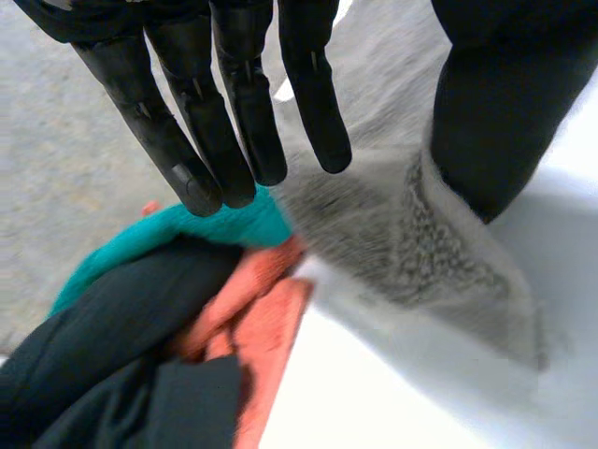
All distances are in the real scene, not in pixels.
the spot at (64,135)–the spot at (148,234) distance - 43 cm
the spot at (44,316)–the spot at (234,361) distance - 54 cm
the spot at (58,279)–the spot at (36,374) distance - 49 cm
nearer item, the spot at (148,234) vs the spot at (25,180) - the spot at (148,234)
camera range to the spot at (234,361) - 19 cm
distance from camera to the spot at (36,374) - 16 cm
